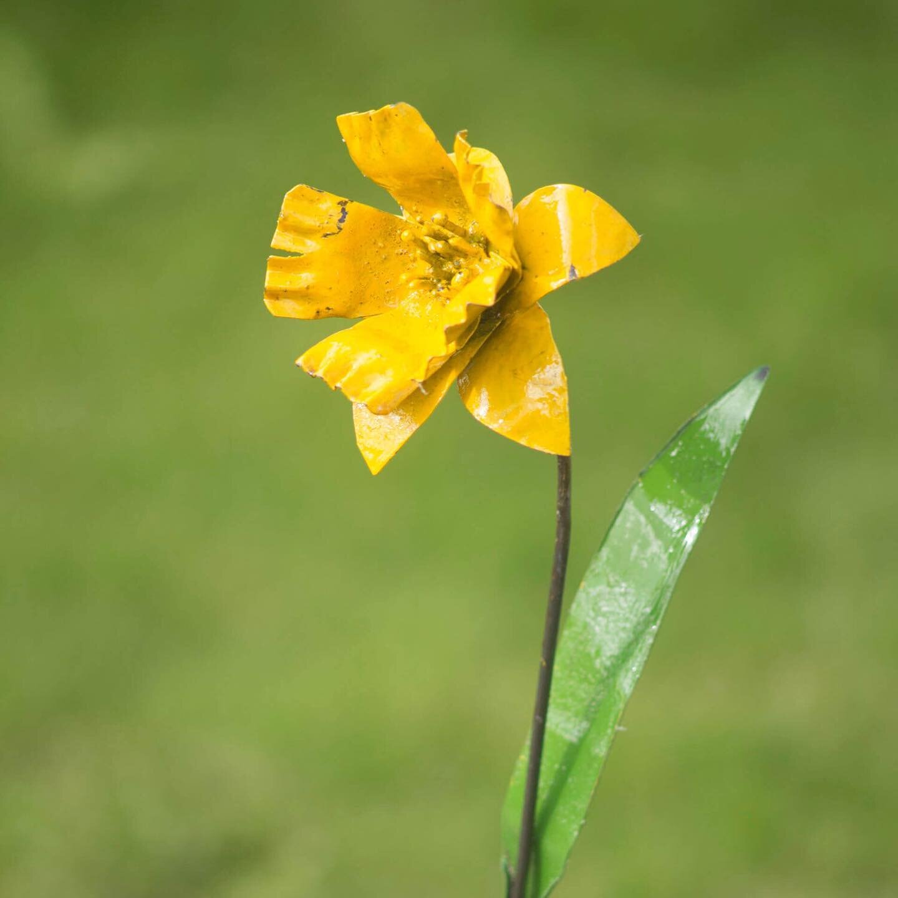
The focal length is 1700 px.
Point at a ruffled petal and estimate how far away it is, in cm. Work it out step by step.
Pixel: (402, 342)
Edges: (328, 385), (508, 272)
Apparent size = √((508 - 328)² + (385 - 272)²) = 213 px
Actual size ≈ 5.1 cm
Distance from the camera = focal length · actual size / apparent size = 1700 · 5.1 / 213 = 40.7 cm
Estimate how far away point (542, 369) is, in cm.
39.8
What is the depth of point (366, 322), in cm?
42.0
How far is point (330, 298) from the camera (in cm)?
42.4
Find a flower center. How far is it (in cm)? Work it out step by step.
Pixel: (444, 253)
Edges: (413, 254), (487, 252)
Apparent size = √((487 - 413)² + (254 - 252)²) = 74 px
Actual size ≈ 1.8 cm
Distance from the camera = focal length · actual size / apparent size = 1700 · 1.8 / 74 = 41.4 cm
